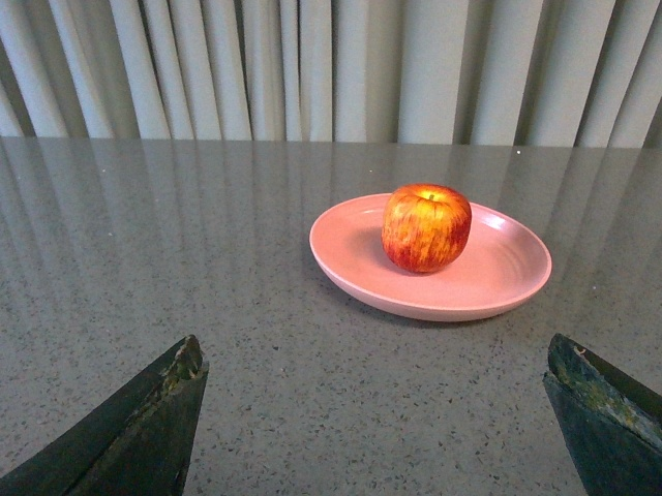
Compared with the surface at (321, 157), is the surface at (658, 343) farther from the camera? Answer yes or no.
No
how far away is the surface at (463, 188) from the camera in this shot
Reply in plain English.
The camera sees the surface at (463, 188) at a depth of 0.542 m.
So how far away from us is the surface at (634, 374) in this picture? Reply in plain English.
The distance from the camera to the surface at (634, 374) is 0.254 m.
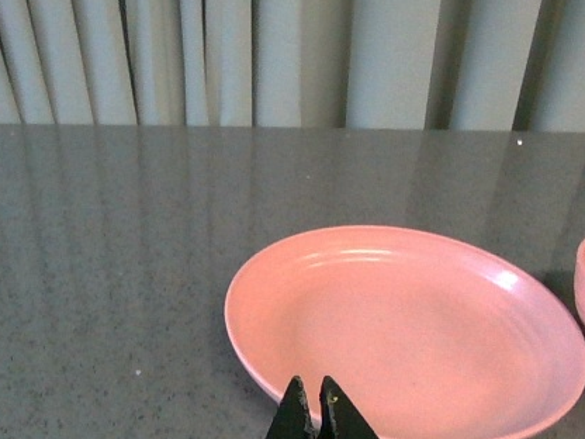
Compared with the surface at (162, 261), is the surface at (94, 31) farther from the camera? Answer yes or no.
Yes
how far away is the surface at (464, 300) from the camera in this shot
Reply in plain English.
The camera sees the surface at (464, 300) at a depth of 0.366 m.
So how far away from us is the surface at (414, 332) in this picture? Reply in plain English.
The distance from the camera to the surface at (414, 332) is 0.338 m.
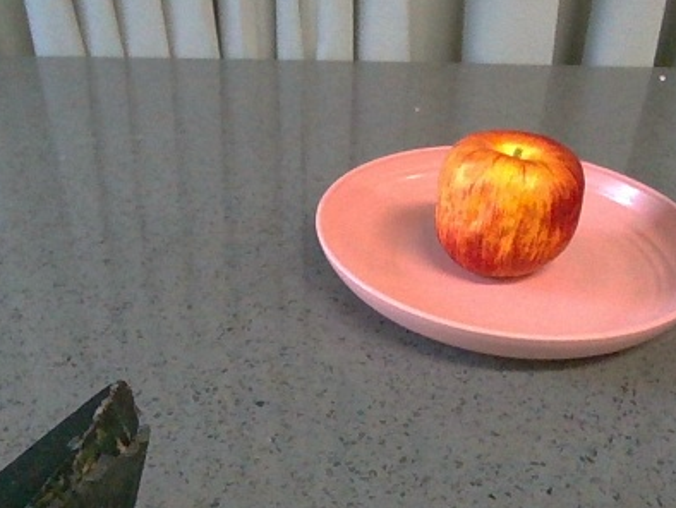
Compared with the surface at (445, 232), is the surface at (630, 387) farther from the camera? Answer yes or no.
No
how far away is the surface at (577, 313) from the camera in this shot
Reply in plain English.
The camera sees the surface at (577, 313) at a depth of 0.320 m.
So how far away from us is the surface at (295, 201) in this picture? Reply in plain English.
The distance from the camera to the surface at (295, 201) is 0.429 m.
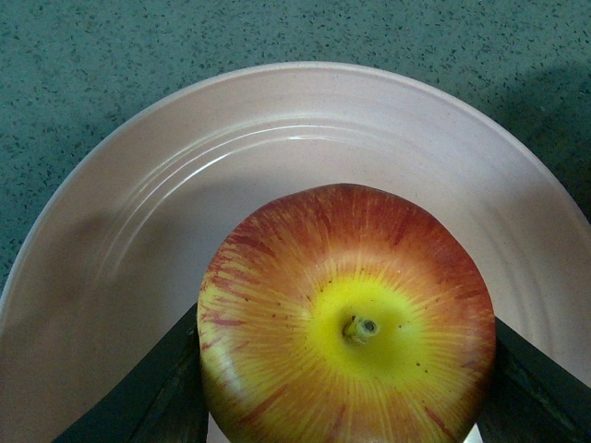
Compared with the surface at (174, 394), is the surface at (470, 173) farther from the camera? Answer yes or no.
Yes
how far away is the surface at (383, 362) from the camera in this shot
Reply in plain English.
The camera sees the surface at (383, 362) at a depth of 0.072 m.
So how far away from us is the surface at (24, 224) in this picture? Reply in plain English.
The distance from the camera to the surface at (24, 224) is 0.153 m.
